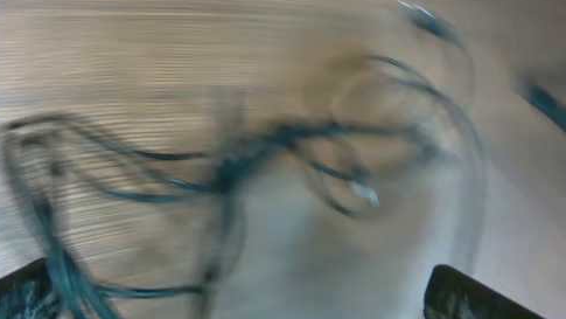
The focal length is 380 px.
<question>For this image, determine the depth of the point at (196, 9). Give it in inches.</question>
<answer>The point at (196, 9) sits about 9.6 in away.</answer>
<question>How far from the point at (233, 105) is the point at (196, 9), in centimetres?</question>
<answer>Approximately 6.9 cm.</answer>
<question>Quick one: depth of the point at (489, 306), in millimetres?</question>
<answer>About 77 mm from the camera.</answer>
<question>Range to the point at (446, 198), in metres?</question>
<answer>Looks like 0.351 m.</answer>
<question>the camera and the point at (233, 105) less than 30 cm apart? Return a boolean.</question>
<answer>True</answer>
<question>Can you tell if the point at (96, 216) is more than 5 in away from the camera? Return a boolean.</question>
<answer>True</answer>
